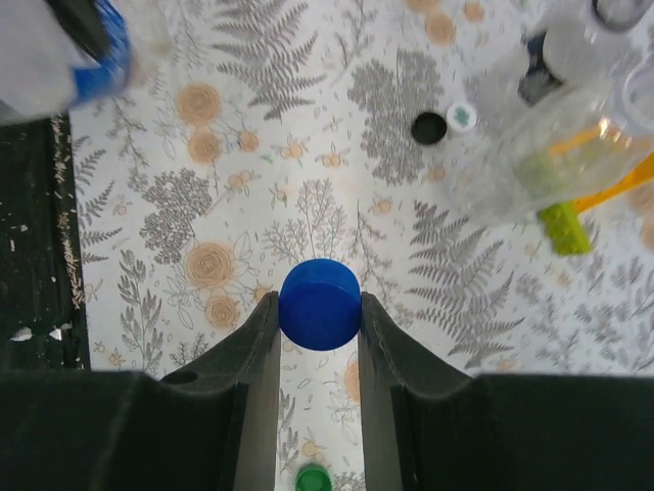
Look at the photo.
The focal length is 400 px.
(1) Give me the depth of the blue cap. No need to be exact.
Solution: 13 cm
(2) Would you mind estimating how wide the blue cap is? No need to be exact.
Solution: 3 cm
